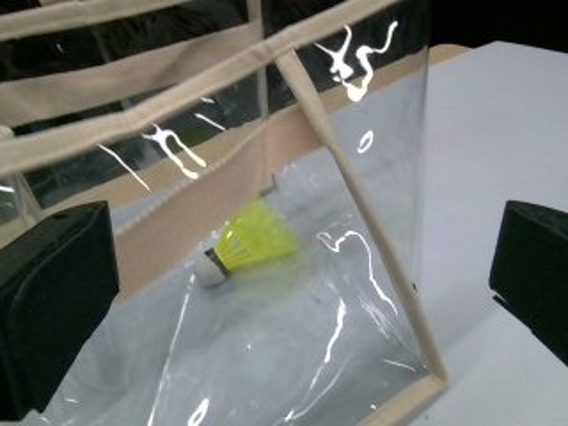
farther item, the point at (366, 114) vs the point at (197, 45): the point at (366, 114)
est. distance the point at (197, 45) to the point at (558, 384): 31.3cm
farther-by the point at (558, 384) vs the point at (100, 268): 14.5cm
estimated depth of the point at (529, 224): 8.0cm
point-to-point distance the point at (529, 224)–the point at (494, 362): 20.1cm
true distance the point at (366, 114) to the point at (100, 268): 45.9cm
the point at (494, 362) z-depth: 24.0cm
